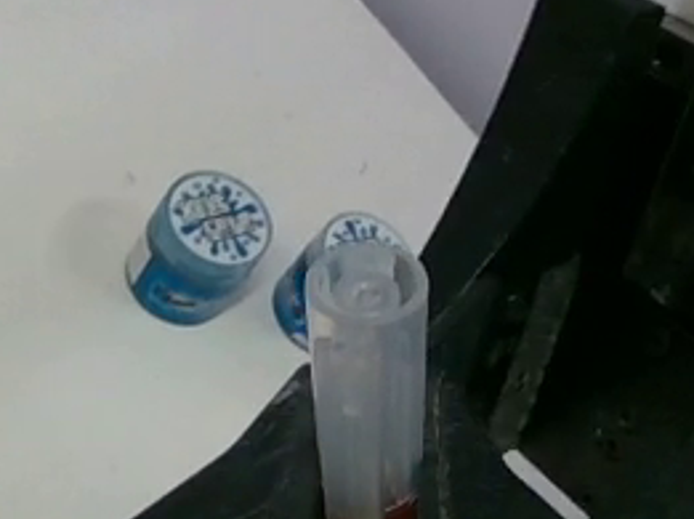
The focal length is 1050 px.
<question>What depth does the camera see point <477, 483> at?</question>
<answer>9.9 cm</answer>
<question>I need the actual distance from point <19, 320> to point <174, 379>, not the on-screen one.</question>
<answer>9.0 cm</answer>
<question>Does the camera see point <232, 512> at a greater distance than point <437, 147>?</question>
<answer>No</answer>
